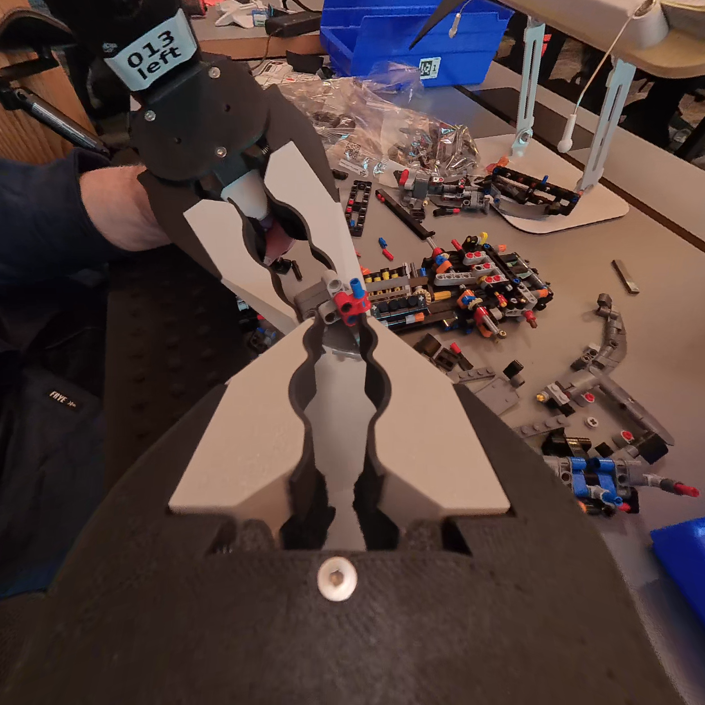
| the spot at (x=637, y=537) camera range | 20.7 cm |
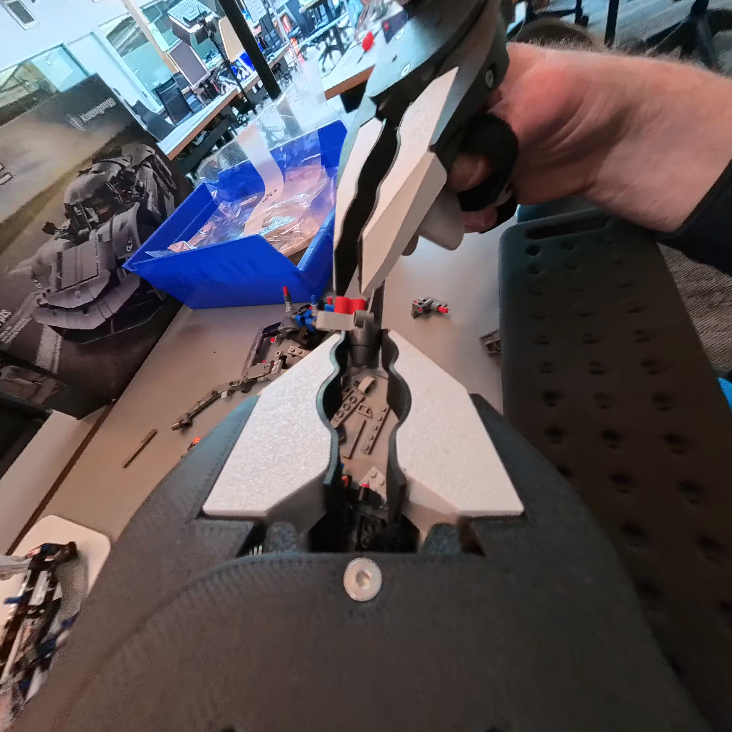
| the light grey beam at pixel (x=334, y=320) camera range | 14.4 cm |
